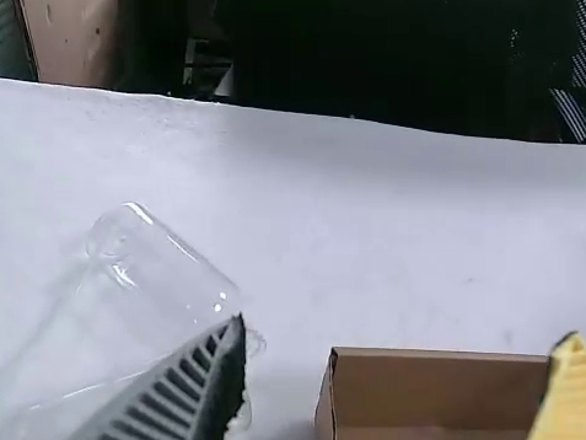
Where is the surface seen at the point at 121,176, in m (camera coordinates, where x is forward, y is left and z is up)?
(0.374, 0.116, 0.029)

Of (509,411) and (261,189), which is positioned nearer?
(509,411)

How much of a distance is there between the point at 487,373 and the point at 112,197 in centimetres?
24.6

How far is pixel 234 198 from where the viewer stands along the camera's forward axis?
1.214 ft

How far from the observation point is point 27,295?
290 millimetres

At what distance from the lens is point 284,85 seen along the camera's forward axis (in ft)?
1.891

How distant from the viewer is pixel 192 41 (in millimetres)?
1535

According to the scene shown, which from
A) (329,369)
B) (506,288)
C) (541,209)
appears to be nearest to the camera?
(329,369)

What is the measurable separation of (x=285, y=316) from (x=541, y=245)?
0.616 feet

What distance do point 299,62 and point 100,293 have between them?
338 millimetres

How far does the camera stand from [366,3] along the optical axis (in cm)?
48.8

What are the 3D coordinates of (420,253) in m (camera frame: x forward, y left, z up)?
(0.351, -0.081, -0.021)

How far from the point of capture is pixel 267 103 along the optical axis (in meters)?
0.602

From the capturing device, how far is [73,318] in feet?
0.925

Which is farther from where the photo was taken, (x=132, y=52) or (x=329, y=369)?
(x=132, y=52)

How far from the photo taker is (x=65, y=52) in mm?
948

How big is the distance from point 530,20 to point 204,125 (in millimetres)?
297

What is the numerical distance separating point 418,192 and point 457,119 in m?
0.208

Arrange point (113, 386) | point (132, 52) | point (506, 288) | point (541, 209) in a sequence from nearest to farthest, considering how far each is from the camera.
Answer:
1. point (113, 386)
2. point (506, 288)
3. point (541, 209)
4. point (132, 52)

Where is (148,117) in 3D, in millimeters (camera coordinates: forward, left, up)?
(432, 113, 80)

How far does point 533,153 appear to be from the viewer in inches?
18.25

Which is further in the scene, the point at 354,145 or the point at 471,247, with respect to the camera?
the point at 354,145
